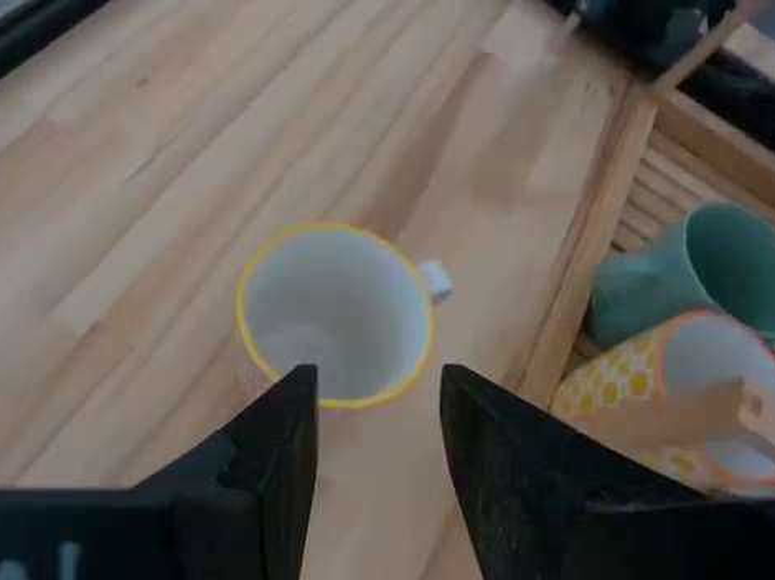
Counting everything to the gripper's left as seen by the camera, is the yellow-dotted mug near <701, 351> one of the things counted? No
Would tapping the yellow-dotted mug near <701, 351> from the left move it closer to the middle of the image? No
